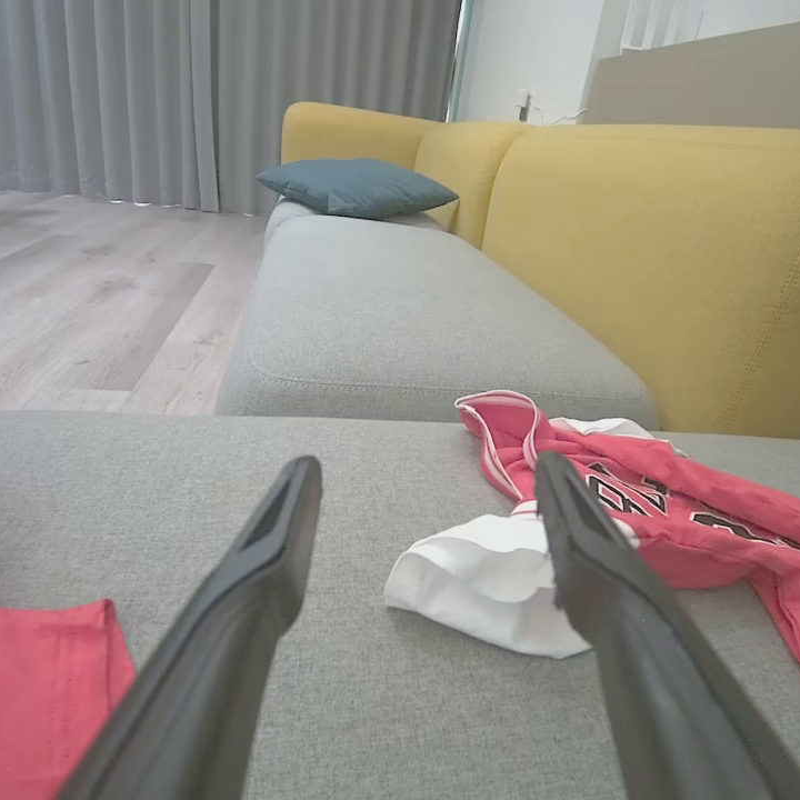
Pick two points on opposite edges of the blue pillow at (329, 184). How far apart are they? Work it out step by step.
Actual size ≈ 64.9 cm
Endpoints: (258, 178), (457, 196)
Size in pixels = √((457 − 258)² + (196 − 178)²) = 200 px
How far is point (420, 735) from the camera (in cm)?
21.0
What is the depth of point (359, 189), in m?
1.577
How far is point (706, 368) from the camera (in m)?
0.695
